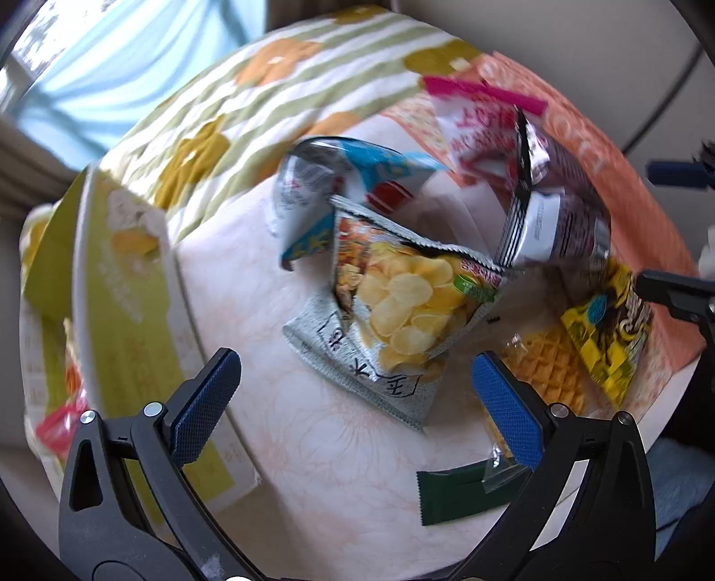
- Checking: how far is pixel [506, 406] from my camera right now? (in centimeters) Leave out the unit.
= 7.4
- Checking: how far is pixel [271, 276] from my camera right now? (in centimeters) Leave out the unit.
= 22.0
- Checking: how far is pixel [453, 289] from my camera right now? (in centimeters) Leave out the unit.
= 13.0
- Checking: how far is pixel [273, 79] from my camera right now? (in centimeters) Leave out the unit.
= 59.9
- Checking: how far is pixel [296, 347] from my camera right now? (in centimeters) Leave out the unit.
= 18.7
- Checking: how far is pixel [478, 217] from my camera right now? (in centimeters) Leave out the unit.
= 17.2
